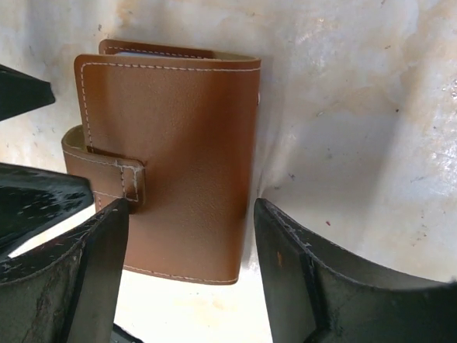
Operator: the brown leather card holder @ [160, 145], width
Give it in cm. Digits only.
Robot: 8.3
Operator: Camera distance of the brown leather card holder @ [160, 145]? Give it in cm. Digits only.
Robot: 13.4
